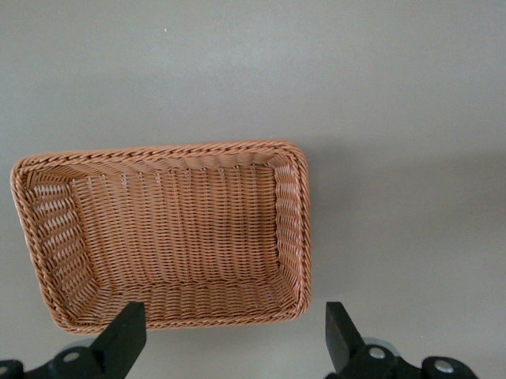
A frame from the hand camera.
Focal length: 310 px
How far is it from the fingertips to the brown basket at pixel [192, 230]? Reply in plain English.
=> The gap is 10.8 inches.
